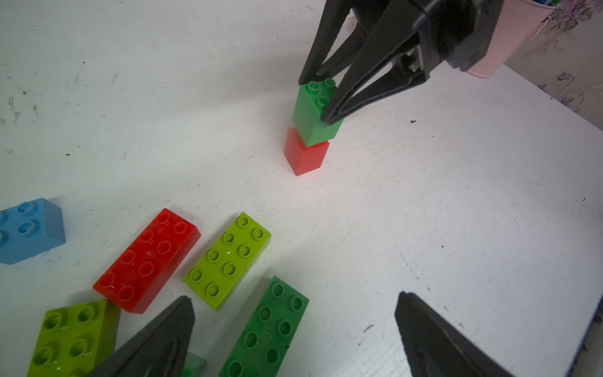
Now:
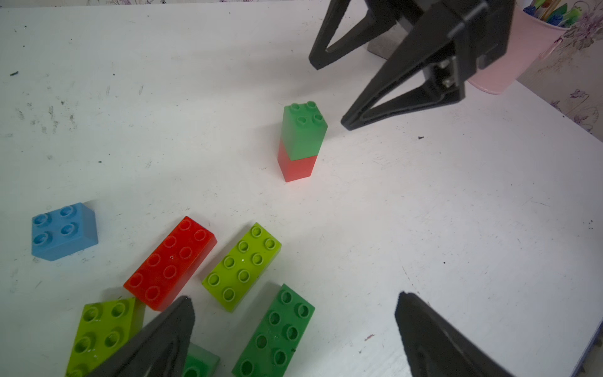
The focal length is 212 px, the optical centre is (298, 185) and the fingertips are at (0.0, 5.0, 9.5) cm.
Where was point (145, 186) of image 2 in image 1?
[119, 179]
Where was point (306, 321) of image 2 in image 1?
[300, 314]
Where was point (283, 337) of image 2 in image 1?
[275, 333]
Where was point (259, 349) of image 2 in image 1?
[248, 348]
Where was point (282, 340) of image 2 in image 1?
[274, 337]
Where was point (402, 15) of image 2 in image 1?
out of view
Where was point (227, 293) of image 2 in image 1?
[211, 289]
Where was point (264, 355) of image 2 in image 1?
[255, 354]
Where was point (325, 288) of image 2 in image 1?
[320, 279]
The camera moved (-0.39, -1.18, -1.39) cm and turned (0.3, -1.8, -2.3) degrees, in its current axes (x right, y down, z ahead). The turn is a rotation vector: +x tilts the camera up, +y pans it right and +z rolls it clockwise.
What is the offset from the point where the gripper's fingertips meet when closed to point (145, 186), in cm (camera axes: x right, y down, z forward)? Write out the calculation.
Match in image 1: (119, 179)
Lens distortion: small
With the camera's turn undone = (119, 179) rotated by (-0.3, 1.8, 2.3) degrees = (131, 173)
Shift in x = 131 - 145 = -14 px
Pixels from centre = 131 - 298 = -167 px
Depth = (focal length · move right - pixels from centre · move ahead) / shift = (212 · (-0.39) - (-167) · (-1.39)) / (-14) = (-82.68 - 232.13) / (-14) = -314.81 / (-14) = 22.5 cm
Right of the camera = (x - centre x) · depth / focal length = (145 - 298) · 22.5 / 212 = -16.2 cm
Down from the camera = (y - centre y) · depth / focal length = (186 - 185) · 22.5 / 212 = 0.1 cm
Offset = (right, down, depth) - fingertips = (-16.2, 0.1, 22.5) - (0.0, 5.0, 9.5) = (-16.2, -4.9, 13.0) cm
Is that point where the fingertips would close? no
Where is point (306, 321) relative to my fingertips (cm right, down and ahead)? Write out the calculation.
Match in image 1: (300, 314)
Lens distortion: small
With the camera's turn undone = (300, 314) rotated by (-0.3, 1.8, 2.3) degrees = (301, 316)
Shift in x = 301 - 306 = -5 px, too small to triangulate
Depth by eye ≈ 16.4 cm
Right of the camera ≈ 0.6 cm
Down from the camera ≈ 9.9 cm
Offset = (right, down, depth) - fingertips = (0.6, 9.9, 16.4) - (0.0, 5.0, 9.5) = (0.6, 4.9, 6.9) cm
Is that point where the fingertips would close? no
